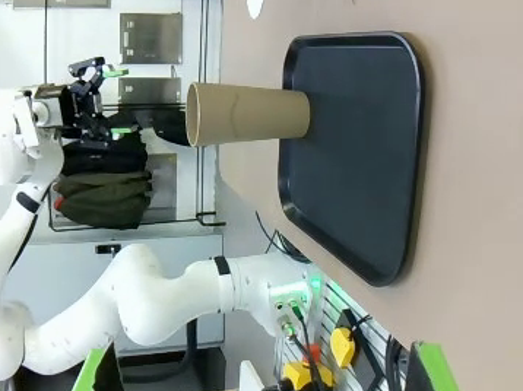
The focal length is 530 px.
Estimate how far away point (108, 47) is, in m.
4.069
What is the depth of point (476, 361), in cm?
41.0
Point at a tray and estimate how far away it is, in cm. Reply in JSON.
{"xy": [346, 175], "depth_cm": 62.3}
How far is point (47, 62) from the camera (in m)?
3.955
